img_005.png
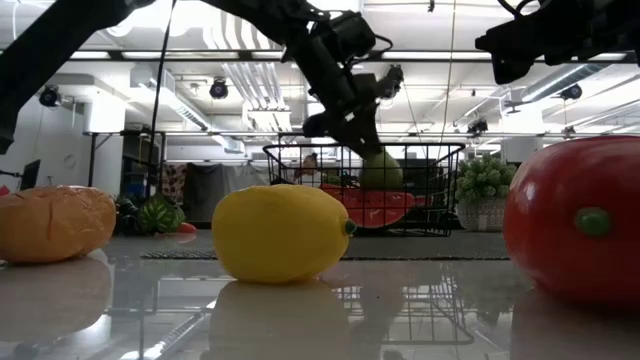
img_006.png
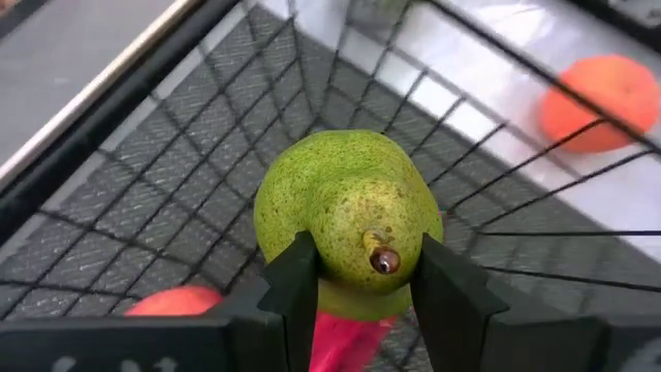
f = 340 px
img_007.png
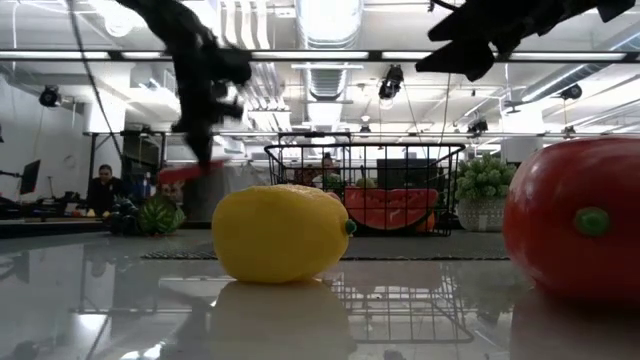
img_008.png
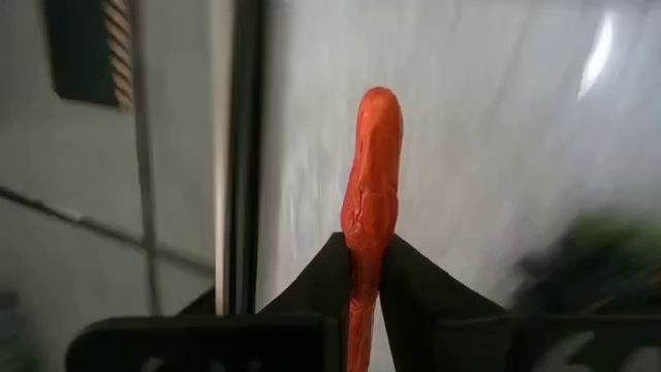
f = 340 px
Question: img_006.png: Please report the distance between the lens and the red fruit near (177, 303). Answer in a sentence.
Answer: The camera is 15.9 cm from the red fruit near (177, 303).

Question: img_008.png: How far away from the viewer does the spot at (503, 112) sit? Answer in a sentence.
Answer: The spot at (503, 112) sits about 17.3 cm away.

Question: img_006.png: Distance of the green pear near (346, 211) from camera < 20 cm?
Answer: yep

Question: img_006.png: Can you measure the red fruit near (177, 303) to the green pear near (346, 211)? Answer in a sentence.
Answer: It comes to 11.4 cm.

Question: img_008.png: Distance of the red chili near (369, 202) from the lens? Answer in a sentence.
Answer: The camera is 8.5 cm from the red chili near (369, 202).

